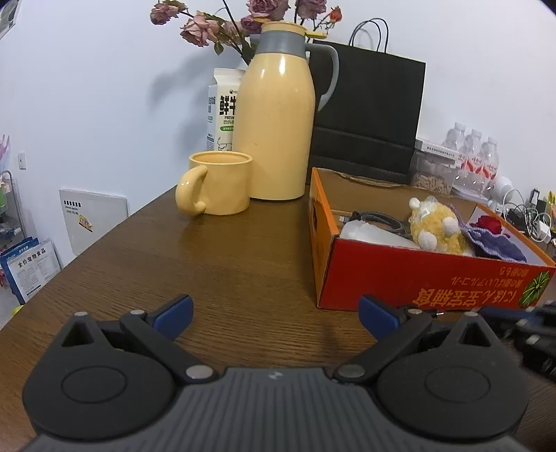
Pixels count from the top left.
measured depth of the spot at pixel (85, 286): 0.197 m.
closer to camera (the spot at pixel (272, 79) vs the spot at pixel (320, 234)): The spot at pixel (320, 234).
deeper of the spot at pixel (432, 179) and the spot at pixel (233, 159): The spot at pixel (432, 179).
sensor-to-spot at pixel (236, 307) distance: 0.209 m.
measured depth of the spot at pixel (294, 360): 0.166 m.
